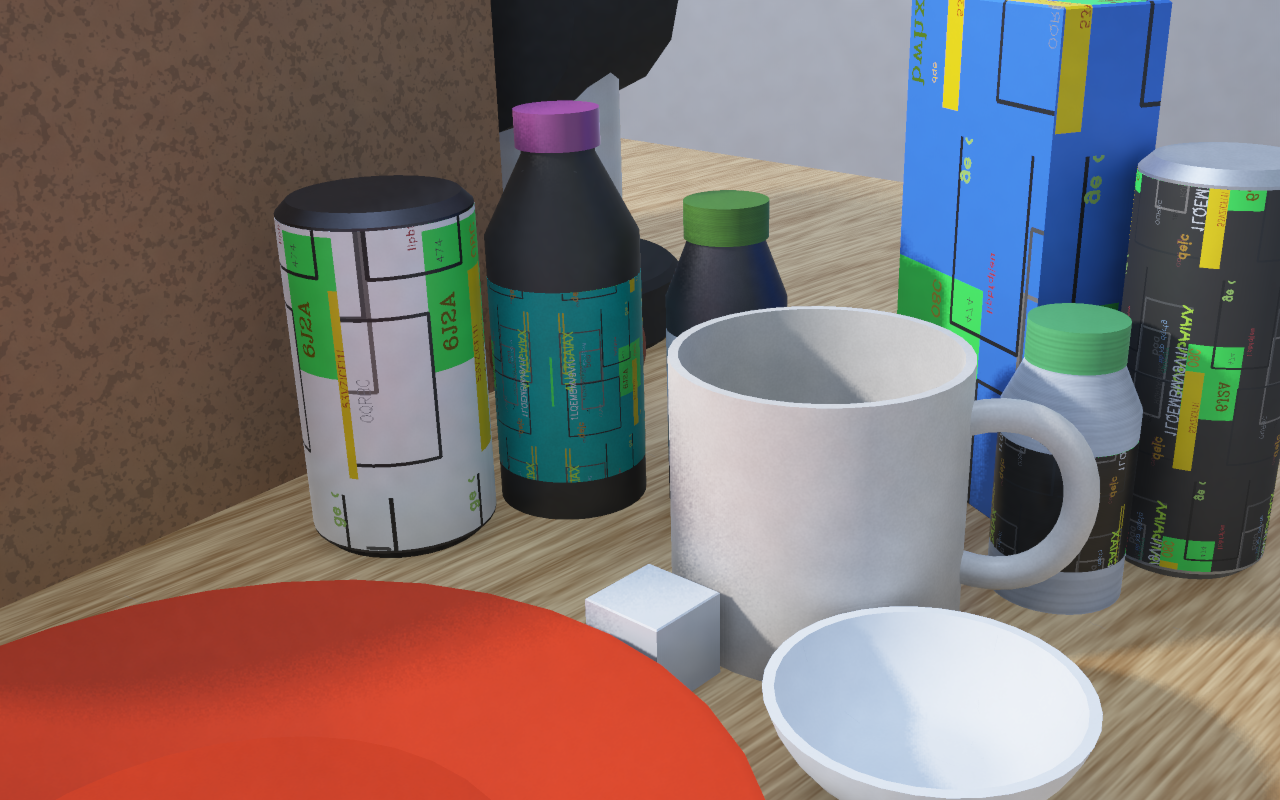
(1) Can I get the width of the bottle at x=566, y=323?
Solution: 2.1 inches
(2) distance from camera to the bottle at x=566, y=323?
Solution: 17.7 inches
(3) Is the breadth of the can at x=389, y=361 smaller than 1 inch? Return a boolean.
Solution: false
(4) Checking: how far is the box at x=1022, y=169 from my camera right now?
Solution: 16.5 inches
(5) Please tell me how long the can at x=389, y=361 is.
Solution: 5.2 inches
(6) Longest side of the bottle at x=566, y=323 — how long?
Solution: 5.9 inches
